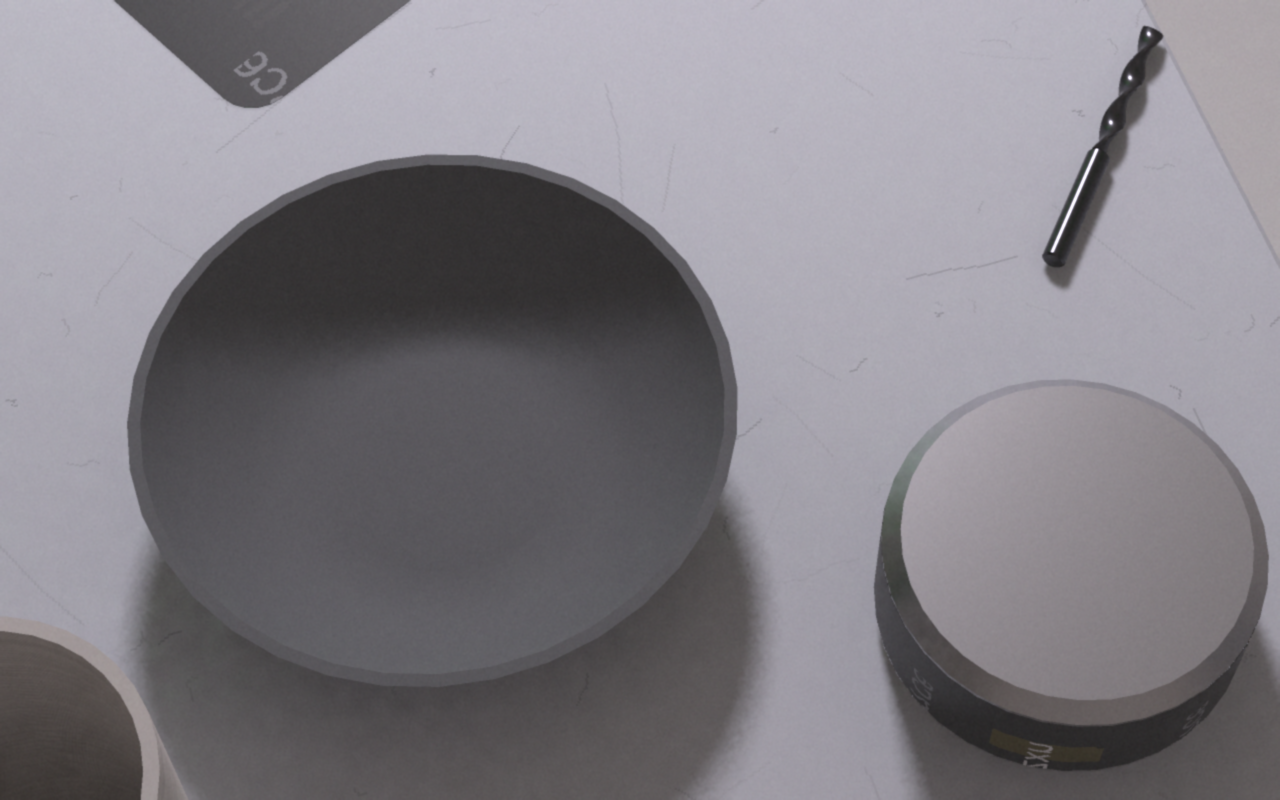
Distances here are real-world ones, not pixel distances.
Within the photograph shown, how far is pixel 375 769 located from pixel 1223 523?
0.196m

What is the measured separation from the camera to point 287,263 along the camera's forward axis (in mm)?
634

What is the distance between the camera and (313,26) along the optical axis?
2.277ft

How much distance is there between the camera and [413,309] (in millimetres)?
643

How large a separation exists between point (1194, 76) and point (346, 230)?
934 mm

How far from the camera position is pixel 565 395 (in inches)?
24.92

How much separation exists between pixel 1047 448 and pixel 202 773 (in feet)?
0.665

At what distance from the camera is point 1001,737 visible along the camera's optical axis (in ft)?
1.886

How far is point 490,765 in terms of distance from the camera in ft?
1.938

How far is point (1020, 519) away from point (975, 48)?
159mm

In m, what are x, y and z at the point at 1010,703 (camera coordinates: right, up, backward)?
(0.079, -0.065, -0.562)

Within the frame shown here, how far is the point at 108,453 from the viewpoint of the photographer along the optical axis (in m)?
0.632

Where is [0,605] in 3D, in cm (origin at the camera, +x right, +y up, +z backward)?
(-14.9, -4.8, -61.2)

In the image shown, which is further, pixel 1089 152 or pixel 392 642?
pixel 1089 152

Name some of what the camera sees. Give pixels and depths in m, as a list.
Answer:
- bowl (432, 420): 0.630 m

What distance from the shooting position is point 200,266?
620 mm

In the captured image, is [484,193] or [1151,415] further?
[484,193]
